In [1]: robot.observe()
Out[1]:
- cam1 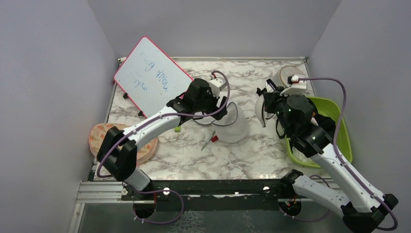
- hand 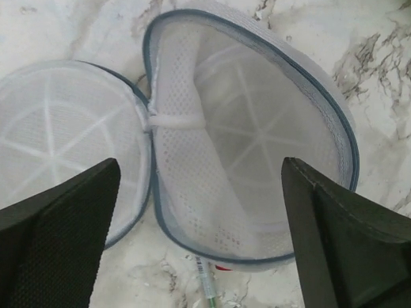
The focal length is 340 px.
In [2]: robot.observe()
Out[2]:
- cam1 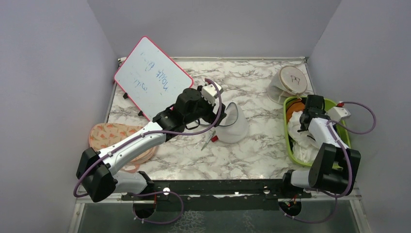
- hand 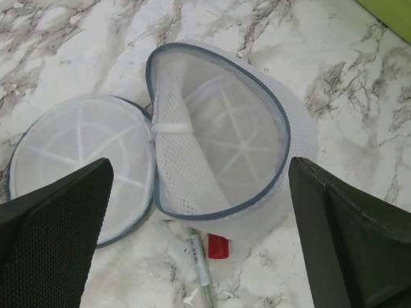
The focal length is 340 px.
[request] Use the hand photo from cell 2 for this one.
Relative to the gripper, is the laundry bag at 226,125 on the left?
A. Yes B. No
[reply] B
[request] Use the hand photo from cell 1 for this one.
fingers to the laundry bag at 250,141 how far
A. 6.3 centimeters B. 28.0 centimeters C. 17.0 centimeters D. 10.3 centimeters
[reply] C
